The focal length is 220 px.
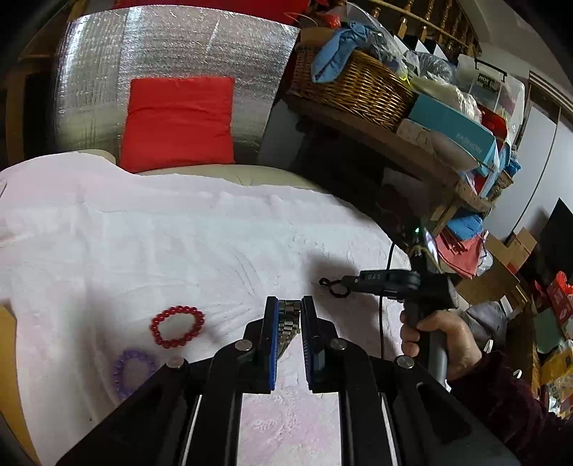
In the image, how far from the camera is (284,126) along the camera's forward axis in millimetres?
935

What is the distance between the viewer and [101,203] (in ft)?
1.06

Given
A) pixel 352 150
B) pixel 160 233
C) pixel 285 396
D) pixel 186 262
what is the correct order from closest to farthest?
pixel 285 396
pixel 186 262
pixel 160 233
pixel 352 150

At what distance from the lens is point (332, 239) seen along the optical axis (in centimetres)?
45.7

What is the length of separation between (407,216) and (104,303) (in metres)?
0.91

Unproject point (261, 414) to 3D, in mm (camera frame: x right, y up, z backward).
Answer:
(-26, -173, -181)

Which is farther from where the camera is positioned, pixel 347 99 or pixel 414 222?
pixel 347 99

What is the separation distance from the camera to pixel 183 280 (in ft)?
0.91

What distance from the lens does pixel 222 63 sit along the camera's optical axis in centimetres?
60.1

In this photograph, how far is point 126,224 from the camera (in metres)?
0.32

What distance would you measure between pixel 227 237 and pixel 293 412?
0.28m

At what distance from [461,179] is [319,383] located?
1.634ft

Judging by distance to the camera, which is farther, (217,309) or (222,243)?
(222,243)

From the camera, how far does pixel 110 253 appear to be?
26.5 centimetres

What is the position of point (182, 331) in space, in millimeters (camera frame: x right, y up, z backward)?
(-121, -97, -224)

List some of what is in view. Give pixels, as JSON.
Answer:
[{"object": "translucent purple bead bracelet", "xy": [134, 367]}, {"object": "red round-bead bracelet", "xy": [177, 326]}, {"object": "silver metal link watch band", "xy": [289, 322]}]

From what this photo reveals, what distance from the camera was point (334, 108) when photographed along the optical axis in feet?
1.99

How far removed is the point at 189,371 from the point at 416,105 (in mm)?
831
